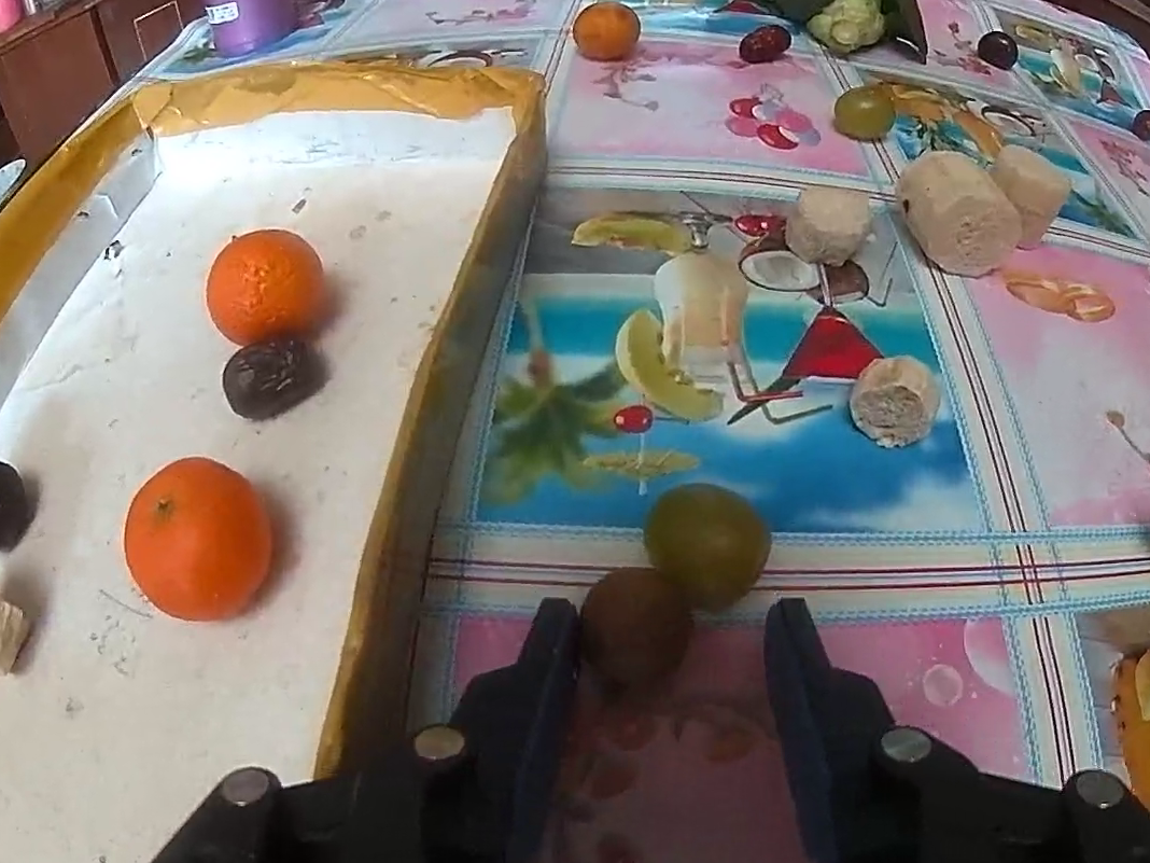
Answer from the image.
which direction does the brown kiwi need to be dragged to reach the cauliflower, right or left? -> right
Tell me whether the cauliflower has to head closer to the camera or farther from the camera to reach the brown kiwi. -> closer
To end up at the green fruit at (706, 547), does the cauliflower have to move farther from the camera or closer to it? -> closer
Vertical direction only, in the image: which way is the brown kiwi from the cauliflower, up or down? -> down
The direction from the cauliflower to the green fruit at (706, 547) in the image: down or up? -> down
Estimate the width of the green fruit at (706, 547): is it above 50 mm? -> No.
